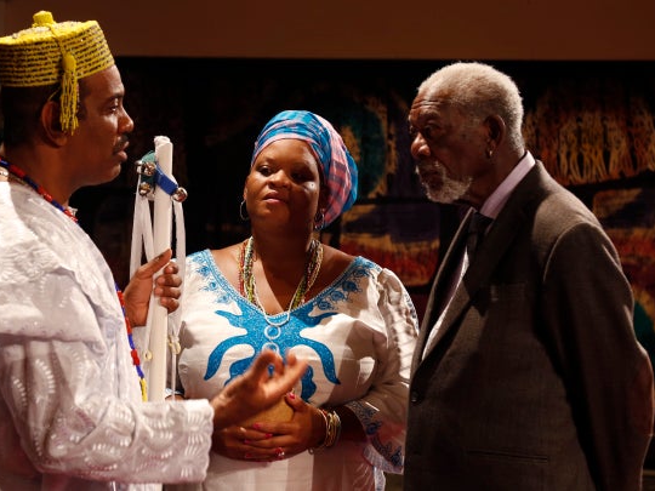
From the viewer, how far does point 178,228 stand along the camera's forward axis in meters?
2.17

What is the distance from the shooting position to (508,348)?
1.88 meters

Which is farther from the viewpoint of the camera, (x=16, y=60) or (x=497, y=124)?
(x=497, y=124)

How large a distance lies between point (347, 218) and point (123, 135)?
322 cm

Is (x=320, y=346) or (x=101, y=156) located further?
(x=320, y=346)

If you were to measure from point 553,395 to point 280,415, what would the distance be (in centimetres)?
71

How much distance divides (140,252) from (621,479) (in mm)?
1132

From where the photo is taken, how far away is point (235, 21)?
4.73 meters

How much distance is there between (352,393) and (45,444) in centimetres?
113

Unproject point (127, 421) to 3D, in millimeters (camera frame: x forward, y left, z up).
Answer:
(1488, 309, -273)

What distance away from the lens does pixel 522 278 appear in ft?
6.21

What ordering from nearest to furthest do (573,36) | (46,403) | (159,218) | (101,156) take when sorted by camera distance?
(46,403) < (101,156) < (159,218) < (573,36)

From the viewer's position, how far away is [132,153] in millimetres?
4976

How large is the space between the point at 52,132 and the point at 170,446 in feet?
1.85

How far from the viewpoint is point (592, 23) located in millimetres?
4627

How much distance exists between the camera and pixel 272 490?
2.36 metres

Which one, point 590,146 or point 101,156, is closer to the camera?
point 101,156

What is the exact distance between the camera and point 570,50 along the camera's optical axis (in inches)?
182

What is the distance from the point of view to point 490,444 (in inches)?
74.5

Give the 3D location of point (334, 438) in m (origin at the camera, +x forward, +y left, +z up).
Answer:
(2.34, -0.02, -0.47)

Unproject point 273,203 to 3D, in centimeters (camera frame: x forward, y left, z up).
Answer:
(244, 14, 11)

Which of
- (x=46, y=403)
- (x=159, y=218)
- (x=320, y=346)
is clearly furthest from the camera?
(x=320, y=346)

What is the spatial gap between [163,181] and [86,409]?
0.70 metres
